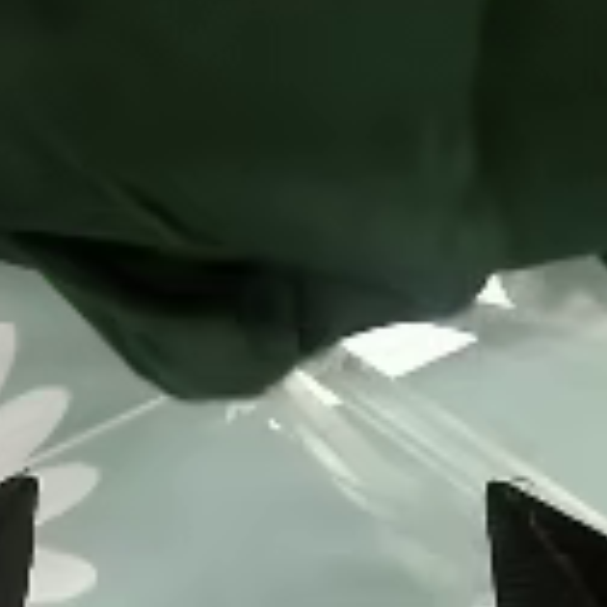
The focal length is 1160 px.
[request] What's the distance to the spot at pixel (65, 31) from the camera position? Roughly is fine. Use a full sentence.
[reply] The spot at pixel (65, 31) has a depth from the camera of 22 cm.
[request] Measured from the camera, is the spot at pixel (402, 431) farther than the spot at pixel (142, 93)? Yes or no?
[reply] yes
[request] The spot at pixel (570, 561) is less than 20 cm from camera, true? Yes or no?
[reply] yes
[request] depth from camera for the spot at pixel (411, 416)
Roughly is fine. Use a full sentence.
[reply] The camera sees the spot at pixel (411, 416) at a depth of 30 cm.
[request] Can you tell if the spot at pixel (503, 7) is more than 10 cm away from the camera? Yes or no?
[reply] yes
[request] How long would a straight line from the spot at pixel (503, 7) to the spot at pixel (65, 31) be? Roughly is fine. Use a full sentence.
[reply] The distance separating the spot at pixel (503, 7) and the spot at pixel (65, 31) is roughly 10 cm.
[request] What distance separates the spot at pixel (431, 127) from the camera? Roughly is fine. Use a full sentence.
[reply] In this image, the depth of the spot at pixel (431, 127) is roughly 26 cm.
